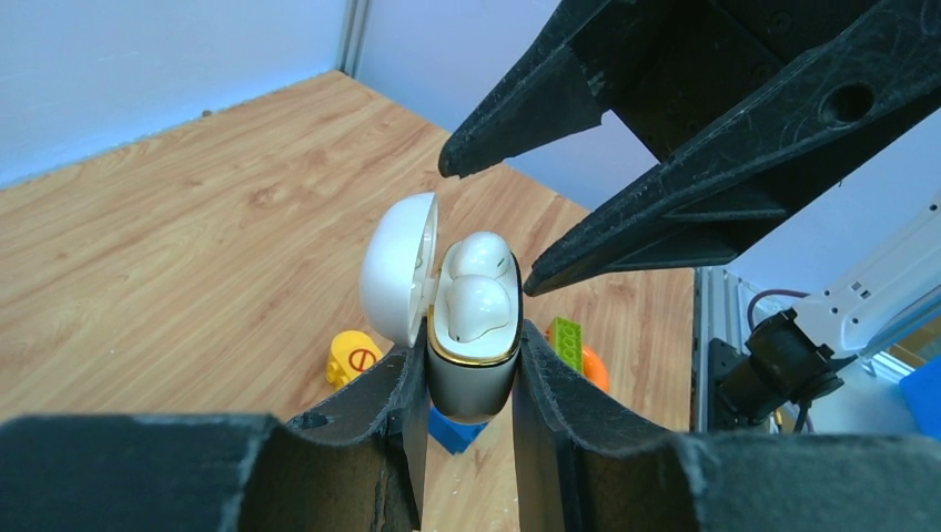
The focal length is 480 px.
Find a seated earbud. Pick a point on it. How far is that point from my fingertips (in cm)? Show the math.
Where the fingertips would meet: pixel (474, 326), depth ~ 14.9 cm
Seated earbud: pixel (478, 299), depth ~ 10.9 cm
Forward = object depth - fingertip depth = 10.9 - 14.9 = -4.0 cm
Right of the fingertips ~ 0.1 cm
Down from the fingertips ~ -1.1 cm
Straight-line distance = sqrt(forward**2 + right**2 + down**2) = sqrt((-4.0)**2 + 0.1**2 + (-1.1)**2) = 4.1 cm
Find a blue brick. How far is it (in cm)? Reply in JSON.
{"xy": [455, 440], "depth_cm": 40.4}
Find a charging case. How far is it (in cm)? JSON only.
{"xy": [472, 366], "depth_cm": 10.5}
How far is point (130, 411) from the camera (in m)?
0.35
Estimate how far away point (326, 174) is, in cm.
62.4
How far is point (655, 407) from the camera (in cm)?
54.3
